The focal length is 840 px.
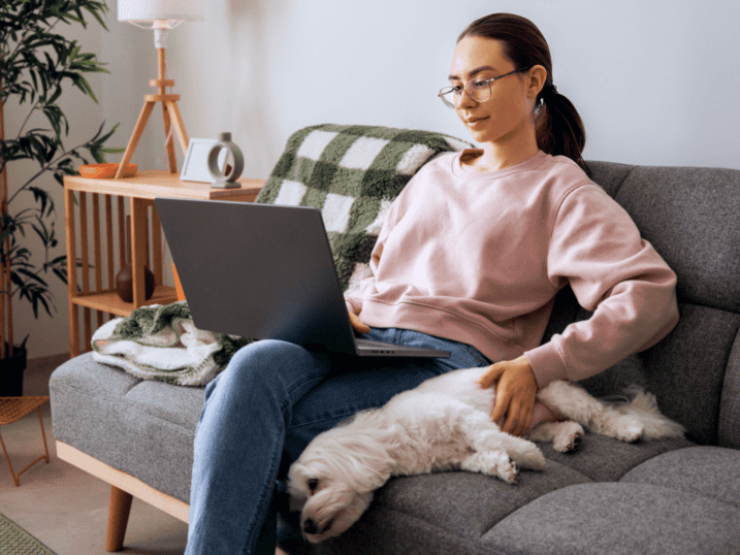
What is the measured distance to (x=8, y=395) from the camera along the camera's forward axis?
3.01 metres

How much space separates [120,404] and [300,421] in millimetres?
563

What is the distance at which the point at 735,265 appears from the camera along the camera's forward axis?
1465 millimetres

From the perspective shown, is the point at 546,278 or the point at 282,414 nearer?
the point at 282,414

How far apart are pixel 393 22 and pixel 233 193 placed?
69 cm

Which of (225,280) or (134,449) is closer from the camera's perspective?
(225,280)

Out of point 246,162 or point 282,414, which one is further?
point 246,162

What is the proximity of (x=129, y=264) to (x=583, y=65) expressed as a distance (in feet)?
5.80

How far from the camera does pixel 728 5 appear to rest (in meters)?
1.76

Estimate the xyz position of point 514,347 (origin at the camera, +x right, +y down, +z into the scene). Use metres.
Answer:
(0.27, 0.13, 1.57)

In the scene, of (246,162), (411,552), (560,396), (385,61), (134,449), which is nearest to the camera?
(411,552)

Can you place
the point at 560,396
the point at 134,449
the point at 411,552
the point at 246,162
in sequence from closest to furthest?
the point at 411,552 < the point at 560,396 < the point at 134,449 < the point at 246,162

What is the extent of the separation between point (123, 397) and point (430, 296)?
0.68 metres

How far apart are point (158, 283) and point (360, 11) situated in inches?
56.4

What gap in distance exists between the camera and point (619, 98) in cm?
198

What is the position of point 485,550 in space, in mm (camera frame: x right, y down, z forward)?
(149, 353, 1098)

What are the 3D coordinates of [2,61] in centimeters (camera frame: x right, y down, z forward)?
(-127, -75, 287)

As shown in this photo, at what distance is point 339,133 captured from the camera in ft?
7.13

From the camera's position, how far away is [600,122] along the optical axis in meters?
2.03

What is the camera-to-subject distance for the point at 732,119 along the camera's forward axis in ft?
5.86

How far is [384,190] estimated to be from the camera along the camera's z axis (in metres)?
1.94

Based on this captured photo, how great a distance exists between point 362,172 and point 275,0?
1149 millimetres

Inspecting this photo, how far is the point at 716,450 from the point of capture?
4.52 feet
